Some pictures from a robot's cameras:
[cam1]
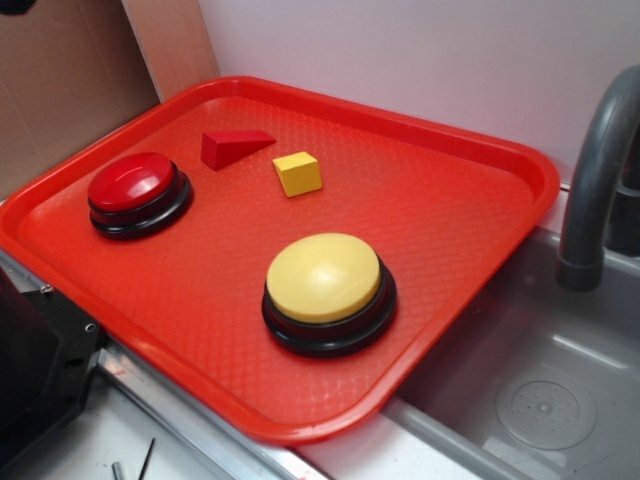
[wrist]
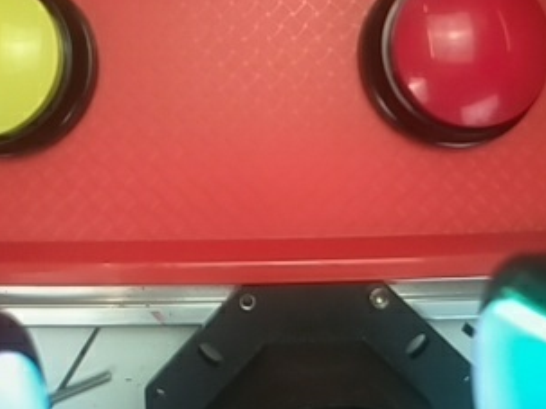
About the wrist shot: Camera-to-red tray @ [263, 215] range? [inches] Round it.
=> 11
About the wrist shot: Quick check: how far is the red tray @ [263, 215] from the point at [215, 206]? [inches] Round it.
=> 1
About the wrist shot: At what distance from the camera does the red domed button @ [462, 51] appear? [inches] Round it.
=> 10
